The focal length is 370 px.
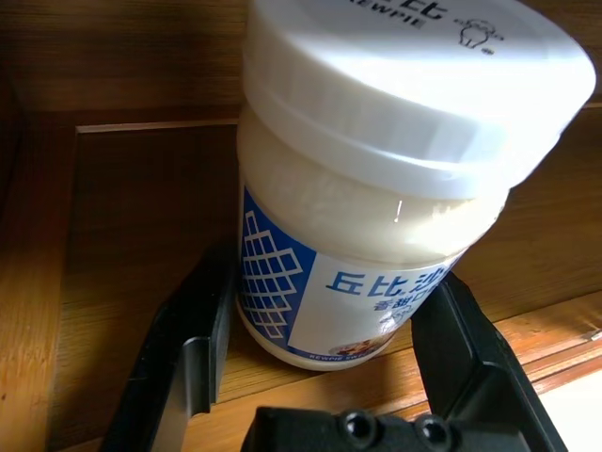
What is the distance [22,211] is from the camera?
130mm

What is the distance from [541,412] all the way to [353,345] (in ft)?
0.128

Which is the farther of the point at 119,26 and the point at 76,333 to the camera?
the point at 119,26

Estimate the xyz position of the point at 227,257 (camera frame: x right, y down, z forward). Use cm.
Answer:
(-1.8, 0.7, 9.2)

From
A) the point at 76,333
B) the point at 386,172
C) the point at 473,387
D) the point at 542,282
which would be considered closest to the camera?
the point at 386,172

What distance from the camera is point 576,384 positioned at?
4.66 inches

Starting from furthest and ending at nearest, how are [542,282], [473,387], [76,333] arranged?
[542,282], [76,333], [473,387]

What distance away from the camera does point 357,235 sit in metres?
0.061

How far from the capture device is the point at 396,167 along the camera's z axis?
0.173ft

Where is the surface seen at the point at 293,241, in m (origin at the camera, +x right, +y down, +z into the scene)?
(-0.001, 0.003, 0.067)

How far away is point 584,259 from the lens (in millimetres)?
158

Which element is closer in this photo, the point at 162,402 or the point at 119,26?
the point at 162,402

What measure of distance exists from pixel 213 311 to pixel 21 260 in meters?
0.083

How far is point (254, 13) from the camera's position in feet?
0.187

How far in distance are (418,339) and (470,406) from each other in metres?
0.024

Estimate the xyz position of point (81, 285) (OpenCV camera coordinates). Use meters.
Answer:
(-0.070, 0.019, 0.117)

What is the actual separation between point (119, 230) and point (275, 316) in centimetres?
7.9

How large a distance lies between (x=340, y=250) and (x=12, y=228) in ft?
0.398

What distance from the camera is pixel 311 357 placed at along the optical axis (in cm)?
9.5

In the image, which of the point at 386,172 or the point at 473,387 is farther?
the point at 473,387

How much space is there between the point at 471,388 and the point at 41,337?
0.363 ft

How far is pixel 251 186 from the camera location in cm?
6.9

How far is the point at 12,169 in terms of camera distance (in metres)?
0.142
